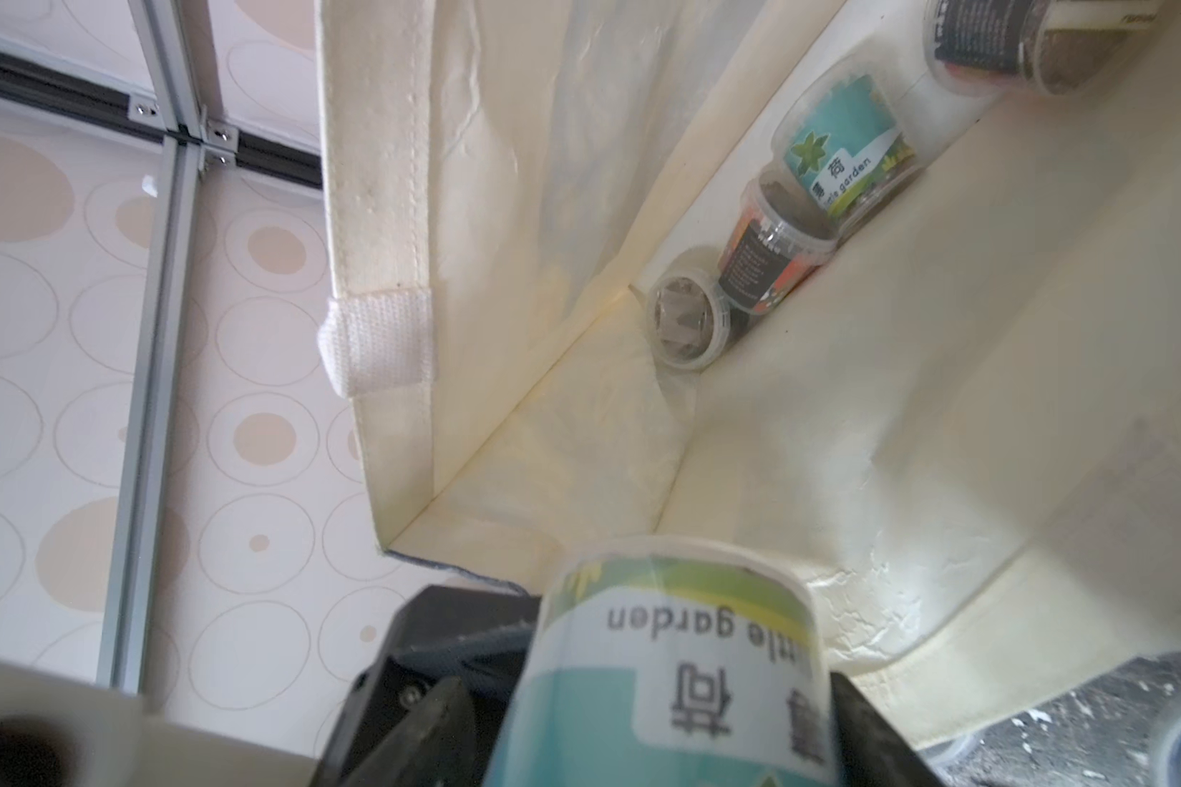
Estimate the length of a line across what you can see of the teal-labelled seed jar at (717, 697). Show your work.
Actual size ≈ 4.9 cm
Opposite edges: (513, 697), (829, 697)
Size in pixels = 829 - 513 = 316 px
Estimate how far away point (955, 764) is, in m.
0.259
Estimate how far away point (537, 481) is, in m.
0.254
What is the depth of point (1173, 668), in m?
0.198
